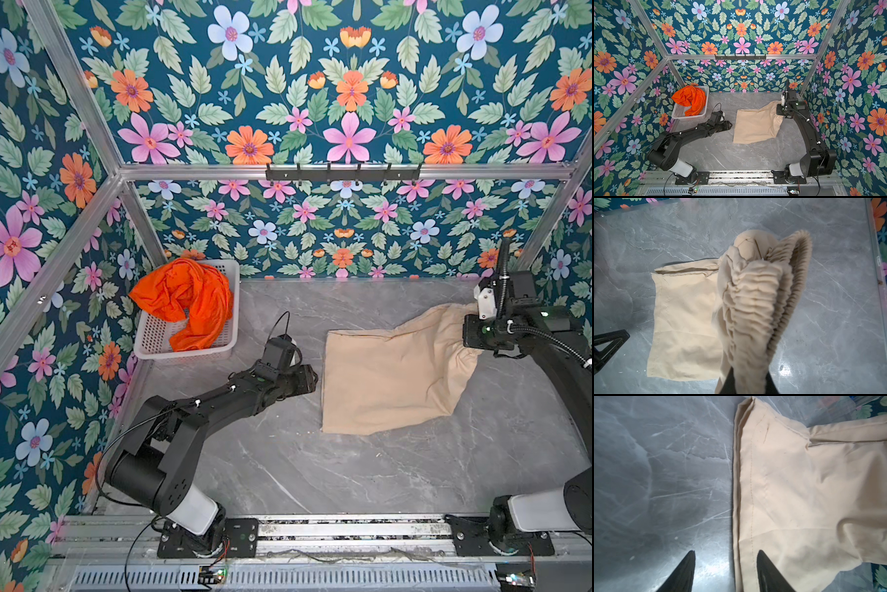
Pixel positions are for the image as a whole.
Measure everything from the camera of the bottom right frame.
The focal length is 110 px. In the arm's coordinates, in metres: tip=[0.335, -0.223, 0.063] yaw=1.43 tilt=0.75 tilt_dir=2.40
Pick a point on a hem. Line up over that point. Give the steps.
Hem: at (746, 495)
Spot straight below the gripper: (706, 542)
Error right in the picture ~ 0.052 m
Error up in the picture ~ 0.056 m
Picture right, in the arm's axes = (cos(yaw), sin(yaw)) = (cos(1.43), sin(1.43)) = (0.140, 0.990)
Picture up, in the arm's axes = (-sin(yaw), cos(yaw)) = (-0.990, 0.140)
Move = error right * picture right + error up * picture up = 0.052 * (0.140, 0.990) + 0.056 * (-0.990, 0.140) = (-0.048, 0.059) m
Target = tip + move = (0.335, -0.223) + (-0.048, 0.059) = (0.287, -0.164) m
Distance to move = sqrt((-0.048)**2 + 0.059**2) = 0.076 m
Lined up before the move (within 0.02 m)? 0.076 >= 0.02, so no
